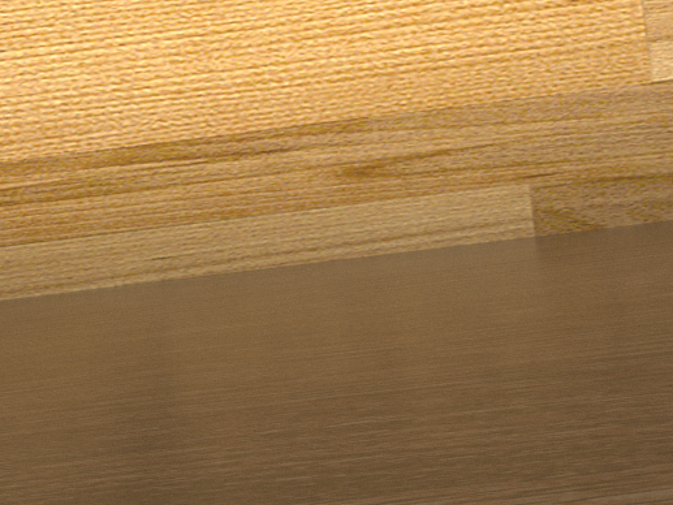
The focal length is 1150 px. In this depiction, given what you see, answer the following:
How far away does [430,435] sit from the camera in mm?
451

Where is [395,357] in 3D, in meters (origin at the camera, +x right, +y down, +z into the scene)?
(0.03, 0.06, 0.63)

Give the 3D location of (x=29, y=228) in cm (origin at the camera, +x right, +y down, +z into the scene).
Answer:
(-34, -3, 124)

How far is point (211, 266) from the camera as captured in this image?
49.4 inches

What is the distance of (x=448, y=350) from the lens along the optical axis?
0.63 m

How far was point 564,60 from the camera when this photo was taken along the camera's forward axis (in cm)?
125

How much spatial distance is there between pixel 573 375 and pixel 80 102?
0.83m

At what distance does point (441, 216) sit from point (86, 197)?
0.39 m

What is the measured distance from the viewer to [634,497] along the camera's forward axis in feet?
1.15

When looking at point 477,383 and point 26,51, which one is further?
point 26,51

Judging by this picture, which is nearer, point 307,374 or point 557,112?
point 307,374

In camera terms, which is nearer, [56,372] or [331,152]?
[56,372]

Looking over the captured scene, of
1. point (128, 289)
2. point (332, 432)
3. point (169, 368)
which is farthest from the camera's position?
point (128, 289)

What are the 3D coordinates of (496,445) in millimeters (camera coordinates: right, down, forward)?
(57, 69, 426)

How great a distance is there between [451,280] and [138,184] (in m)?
0.44

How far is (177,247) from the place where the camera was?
1251 mm

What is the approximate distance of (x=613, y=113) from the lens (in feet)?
4.12

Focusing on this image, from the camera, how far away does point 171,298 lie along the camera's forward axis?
1.06 m

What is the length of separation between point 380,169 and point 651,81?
0.31 metres

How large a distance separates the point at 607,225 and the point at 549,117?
0.13 metres

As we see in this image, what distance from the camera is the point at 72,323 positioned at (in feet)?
3.12

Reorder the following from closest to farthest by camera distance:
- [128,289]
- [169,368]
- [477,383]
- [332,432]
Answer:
[332,432] < [477,383] < [169,368] < [128,289]

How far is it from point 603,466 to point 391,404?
0.47 feet
